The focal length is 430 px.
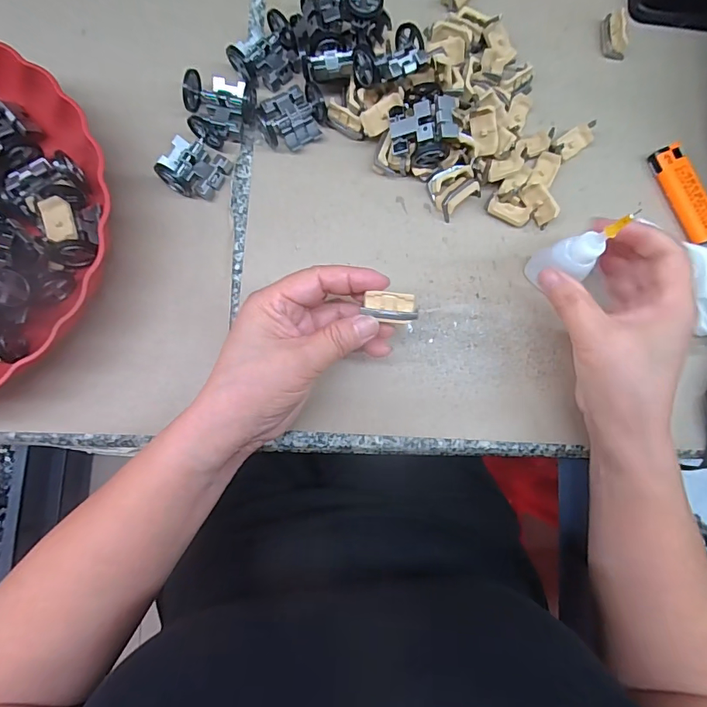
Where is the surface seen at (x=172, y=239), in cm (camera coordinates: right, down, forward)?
(-13.0, -8.2, 30.8)

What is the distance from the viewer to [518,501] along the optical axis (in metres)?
0.865

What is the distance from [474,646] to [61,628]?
0.688 feet

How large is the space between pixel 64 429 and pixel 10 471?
2.274ft

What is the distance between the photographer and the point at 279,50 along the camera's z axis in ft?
1.083

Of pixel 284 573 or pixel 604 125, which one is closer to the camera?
pixel 284 573

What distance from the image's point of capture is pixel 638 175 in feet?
1.121

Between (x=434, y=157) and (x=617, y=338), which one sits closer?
(x=617, y=338)

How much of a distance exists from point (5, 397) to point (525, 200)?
1.301 ft

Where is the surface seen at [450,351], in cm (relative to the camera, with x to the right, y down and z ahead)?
(7.0, -0.1, 31.4)

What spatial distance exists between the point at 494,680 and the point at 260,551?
16.9 cm

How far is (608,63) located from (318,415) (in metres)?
0.374

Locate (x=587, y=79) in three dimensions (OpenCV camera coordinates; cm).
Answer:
(19.3, -22.6, 35.5)

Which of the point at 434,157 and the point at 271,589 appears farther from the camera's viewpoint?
the point at 434,157

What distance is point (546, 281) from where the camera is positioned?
27.4cm

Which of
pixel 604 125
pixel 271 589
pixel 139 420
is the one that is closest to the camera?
pixel 271 589

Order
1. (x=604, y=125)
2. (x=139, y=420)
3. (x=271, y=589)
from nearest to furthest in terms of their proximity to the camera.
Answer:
1. (x=271, y=589)
2. (x=139, y=420)
3. (x=604, y=125)

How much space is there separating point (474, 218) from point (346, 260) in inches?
4.11

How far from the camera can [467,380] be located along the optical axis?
0.311 m

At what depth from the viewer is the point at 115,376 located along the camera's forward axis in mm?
302

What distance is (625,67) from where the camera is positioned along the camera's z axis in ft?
1.170

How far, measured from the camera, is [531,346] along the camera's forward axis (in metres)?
0.317

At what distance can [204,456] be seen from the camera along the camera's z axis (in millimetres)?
236
